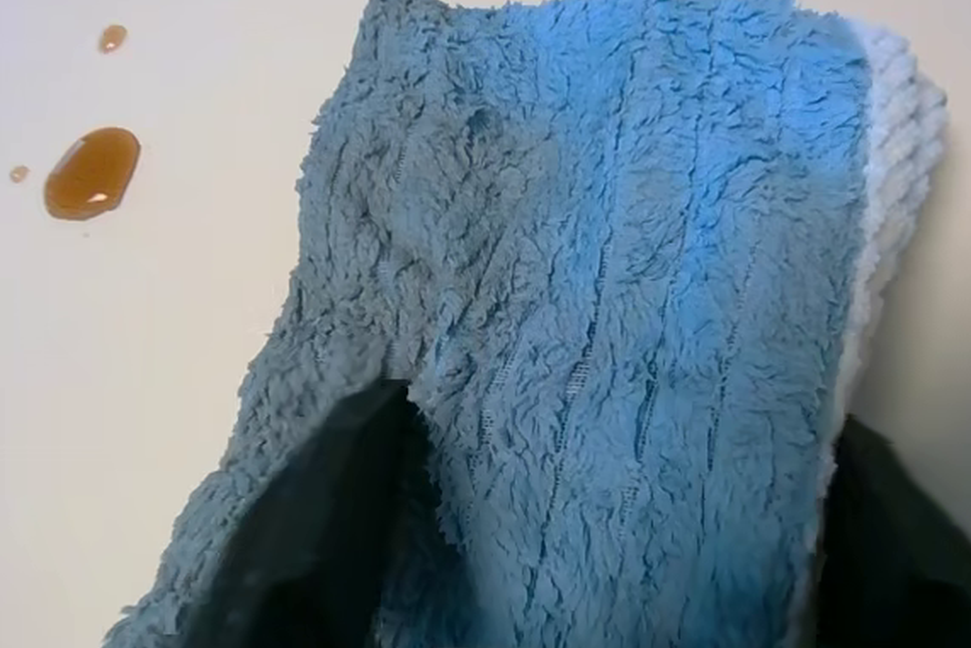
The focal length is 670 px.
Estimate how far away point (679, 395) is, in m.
0.099
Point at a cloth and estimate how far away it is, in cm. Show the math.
Pixel: (606, 213)
Edges: (274, 328), (826, 487)
Span in the image = sqrt((826 - 274)^2 + (487 - 328)^2) = 574 px
Physical span ≈ 9.7 cm
Depth = focal length * physical span / span in the image = 670 * 9.7 / 574 = 11.3 cm
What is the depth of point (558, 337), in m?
0.105
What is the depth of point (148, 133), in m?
0.174
